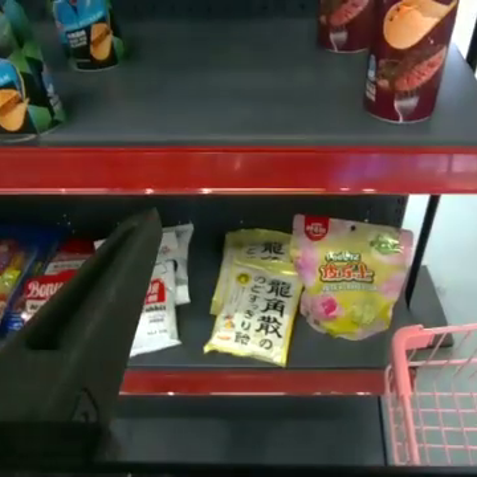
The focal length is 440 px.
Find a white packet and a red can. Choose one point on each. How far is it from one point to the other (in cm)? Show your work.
White packet: pixel (183, 231), depth ≈ 84.7 cm
Red can: pixel (416, 21), depth ≈ 33.1 cm
Difference across the image ≈ 34.0 cm
Depth difference = 84.7 - 33.1 = 51.6 cm
Total distance = sqrt(difference across the image^2 + depth difference^2) = sqrt(34.0^2 + 51.6^2) = 61.8 cm
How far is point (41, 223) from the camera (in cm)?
86.5
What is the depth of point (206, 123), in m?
0.39
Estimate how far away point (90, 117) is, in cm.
40.3
